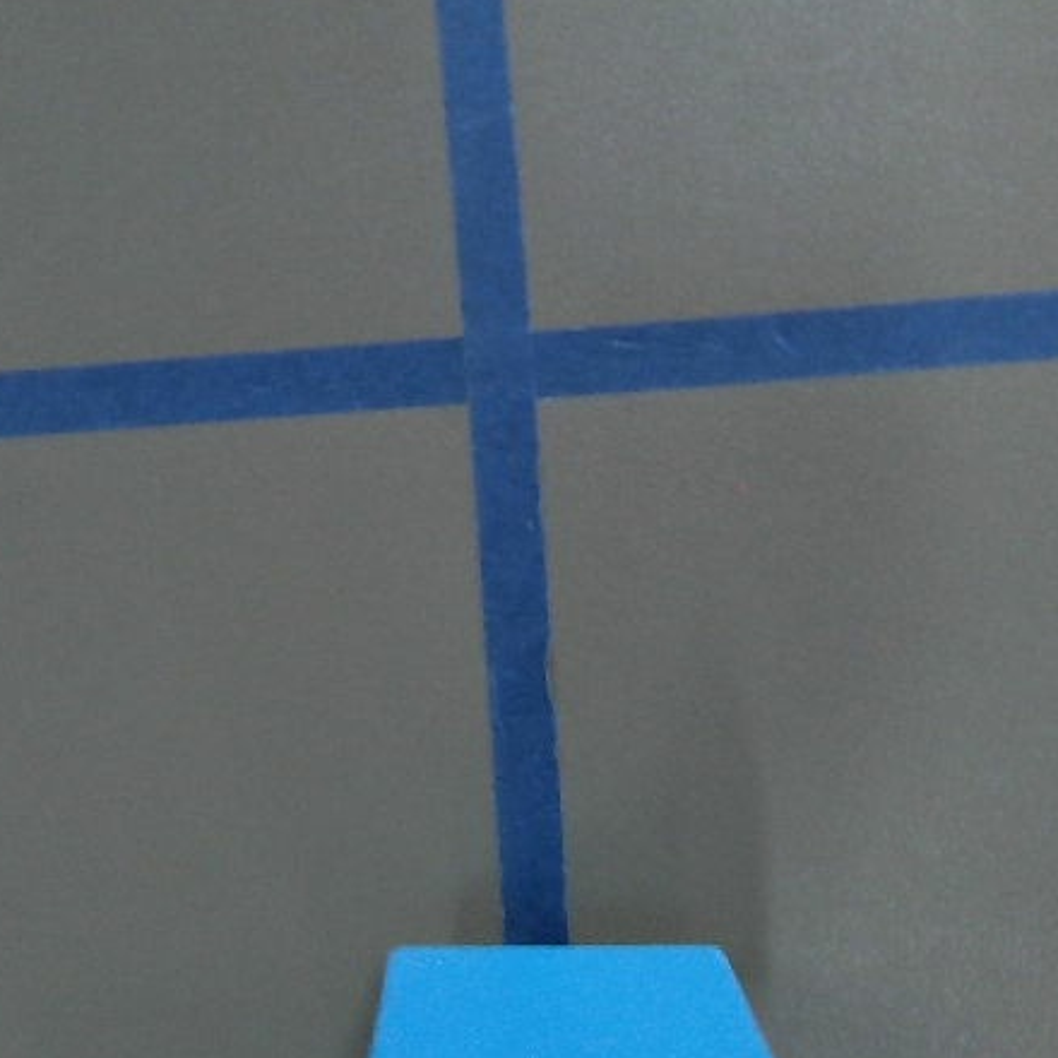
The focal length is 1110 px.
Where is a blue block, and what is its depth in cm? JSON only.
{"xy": [503, 1044], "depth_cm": 12.8}
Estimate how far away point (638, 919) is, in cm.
17.0
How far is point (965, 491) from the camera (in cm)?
16.5
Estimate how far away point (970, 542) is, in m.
0.165
